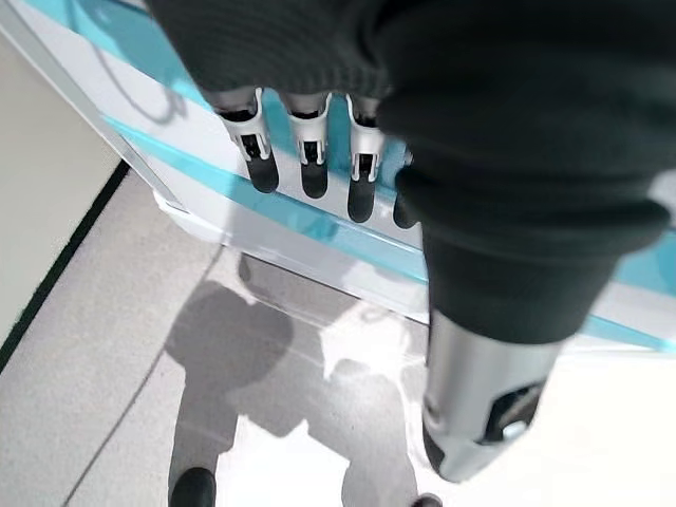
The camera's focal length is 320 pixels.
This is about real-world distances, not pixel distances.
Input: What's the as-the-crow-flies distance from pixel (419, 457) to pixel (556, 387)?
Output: The distance is about 31.9 centimetres.
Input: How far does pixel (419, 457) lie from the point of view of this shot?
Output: Somewhere near 63.4 centimetres.
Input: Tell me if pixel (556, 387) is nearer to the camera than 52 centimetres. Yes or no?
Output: no
